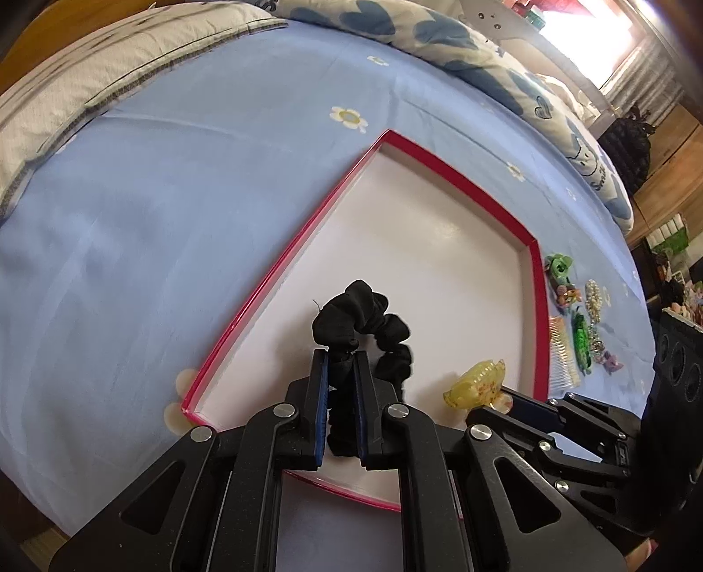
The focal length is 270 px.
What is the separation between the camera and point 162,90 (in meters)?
0.202

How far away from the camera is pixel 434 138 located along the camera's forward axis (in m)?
0.308

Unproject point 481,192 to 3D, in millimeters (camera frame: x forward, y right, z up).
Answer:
(248, 152, 103)

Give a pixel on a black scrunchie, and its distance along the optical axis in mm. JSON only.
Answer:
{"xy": [364, 317], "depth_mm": 126}

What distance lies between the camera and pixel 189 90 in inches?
8.38

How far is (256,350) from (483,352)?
16.3 cm

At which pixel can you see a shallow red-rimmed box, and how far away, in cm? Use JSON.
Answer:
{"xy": [281, 268], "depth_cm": 14.0}

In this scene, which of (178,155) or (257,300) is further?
(178,155)

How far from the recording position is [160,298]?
12.6 cm

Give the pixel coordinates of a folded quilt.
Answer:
[439, 39]

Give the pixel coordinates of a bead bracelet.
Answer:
(592, 299)

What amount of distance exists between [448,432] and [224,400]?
3.91 inches

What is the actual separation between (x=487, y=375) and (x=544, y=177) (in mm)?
563

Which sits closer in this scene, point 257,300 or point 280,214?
point 257,300

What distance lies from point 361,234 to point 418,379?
0.106 metres

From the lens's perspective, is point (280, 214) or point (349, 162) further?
point (349, 162)

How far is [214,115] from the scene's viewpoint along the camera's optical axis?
0.670 ft

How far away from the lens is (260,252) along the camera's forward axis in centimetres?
16.0

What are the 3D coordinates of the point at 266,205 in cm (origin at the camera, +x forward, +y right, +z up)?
(17.7, -5.1, 5.8)

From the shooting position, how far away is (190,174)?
16.8 centimetres

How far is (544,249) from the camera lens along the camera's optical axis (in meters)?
0.296
